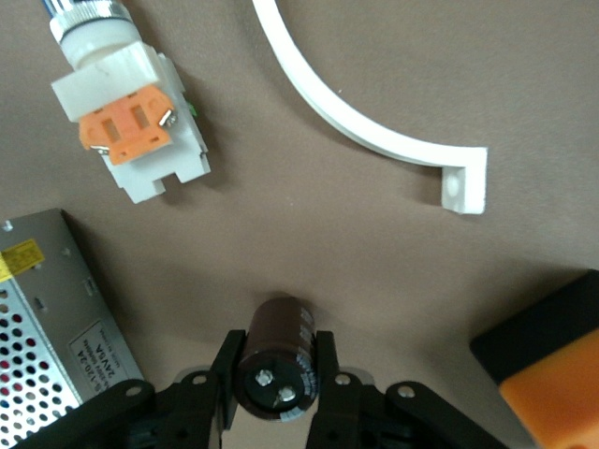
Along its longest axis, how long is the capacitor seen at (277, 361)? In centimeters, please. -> Approximately 5.0 cm
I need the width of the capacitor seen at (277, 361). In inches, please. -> Approximately 1.0 in
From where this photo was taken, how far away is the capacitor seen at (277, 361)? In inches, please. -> Approximately 4.9 in
